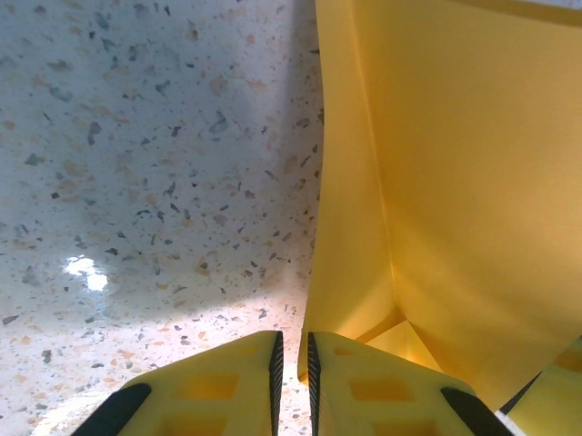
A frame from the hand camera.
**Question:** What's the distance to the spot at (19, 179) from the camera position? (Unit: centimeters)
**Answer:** 7.6

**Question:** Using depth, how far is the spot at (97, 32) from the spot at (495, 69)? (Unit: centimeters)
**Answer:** 7.9

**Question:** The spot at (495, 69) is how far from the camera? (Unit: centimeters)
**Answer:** 6.7

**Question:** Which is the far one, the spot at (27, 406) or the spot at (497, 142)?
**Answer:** spot at (27, 406)

